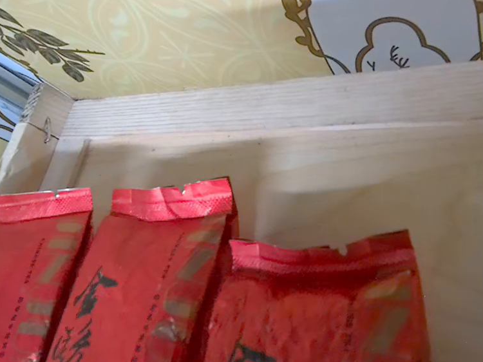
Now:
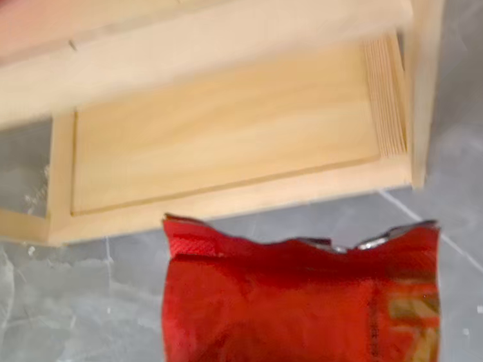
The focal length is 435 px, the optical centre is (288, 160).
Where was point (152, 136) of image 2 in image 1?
out of view
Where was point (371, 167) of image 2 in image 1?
out of view
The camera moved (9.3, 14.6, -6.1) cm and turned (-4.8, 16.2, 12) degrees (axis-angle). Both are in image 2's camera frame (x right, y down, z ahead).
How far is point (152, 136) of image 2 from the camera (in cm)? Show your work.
Same point in image 1: out of view, so can't triangulate
Estimated depth ≈ 36.5 cm
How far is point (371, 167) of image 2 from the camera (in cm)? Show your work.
Same point in image 1: out of view, so can't triangulate
Estimated depth ≈ 31.0 cm
